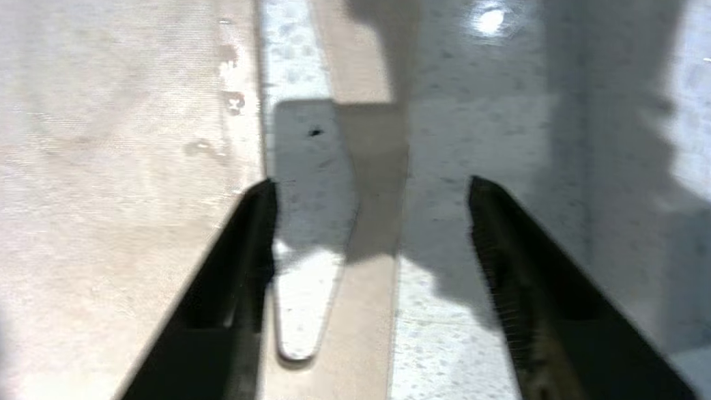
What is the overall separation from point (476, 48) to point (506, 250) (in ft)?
0.277

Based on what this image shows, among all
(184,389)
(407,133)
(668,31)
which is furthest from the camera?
(407,133)

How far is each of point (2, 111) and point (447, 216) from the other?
163 mm

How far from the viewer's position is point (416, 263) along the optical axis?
0.180m

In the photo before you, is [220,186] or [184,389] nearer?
[184,389]

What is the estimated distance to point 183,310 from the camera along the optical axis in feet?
0.247

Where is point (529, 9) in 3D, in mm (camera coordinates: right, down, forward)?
(57, -63, 148)

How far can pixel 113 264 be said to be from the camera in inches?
6.57

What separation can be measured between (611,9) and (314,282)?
13.8 centimetres

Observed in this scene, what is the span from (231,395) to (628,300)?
156mm

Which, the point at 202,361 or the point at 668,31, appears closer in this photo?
the point at 202,361

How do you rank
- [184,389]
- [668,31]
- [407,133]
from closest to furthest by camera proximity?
[184,389] < [668,31] < [407,133]

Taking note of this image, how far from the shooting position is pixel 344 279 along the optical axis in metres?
0.180

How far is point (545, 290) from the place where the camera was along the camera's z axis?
0.084 m

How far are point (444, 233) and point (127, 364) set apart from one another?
14.5 centimetres

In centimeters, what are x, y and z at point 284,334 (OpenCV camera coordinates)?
(-3.1, 5.8, 18.8)

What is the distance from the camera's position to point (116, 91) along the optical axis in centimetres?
14.4

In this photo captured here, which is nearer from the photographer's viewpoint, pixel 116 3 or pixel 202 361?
pixel 202 361

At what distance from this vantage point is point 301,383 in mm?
198

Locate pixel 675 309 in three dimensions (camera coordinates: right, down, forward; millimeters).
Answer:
(106, 37, 149)

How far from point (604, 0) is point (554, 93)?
33 mm

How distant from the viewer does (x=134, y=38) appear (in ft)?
0.456

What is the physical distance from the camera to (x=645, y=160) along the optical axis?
139 mm
